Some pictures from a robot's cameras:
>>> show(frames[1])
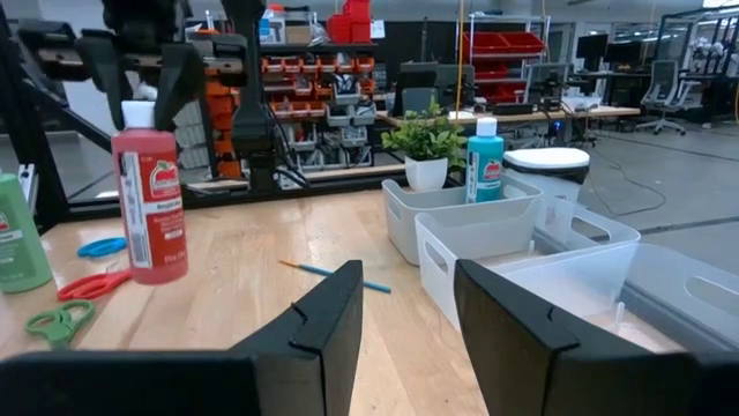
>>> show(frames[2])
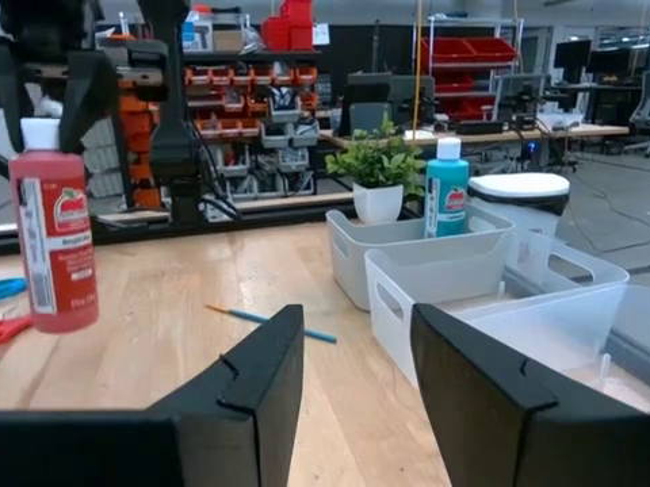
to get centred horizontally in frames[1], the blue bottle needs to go left.
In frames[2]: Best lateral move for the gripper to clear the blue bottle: left.
